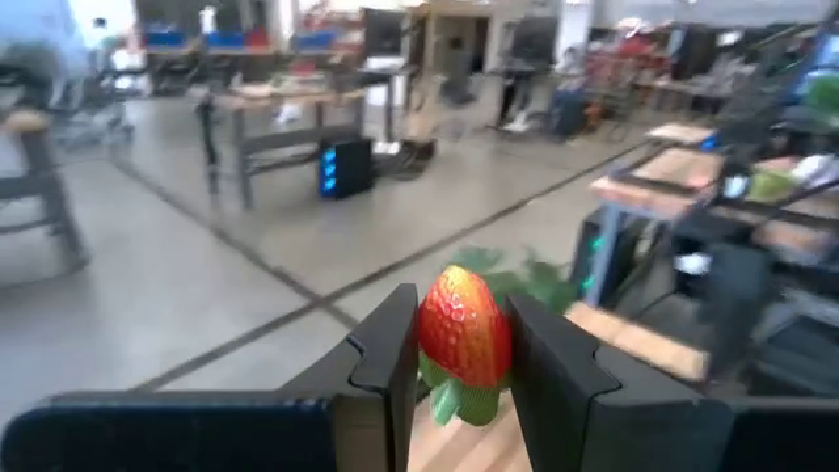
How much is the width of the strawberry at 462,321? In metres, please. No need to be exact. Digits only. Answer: 0.02
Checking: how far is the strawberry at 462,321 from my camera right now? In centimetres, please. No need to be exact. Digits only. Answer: 9
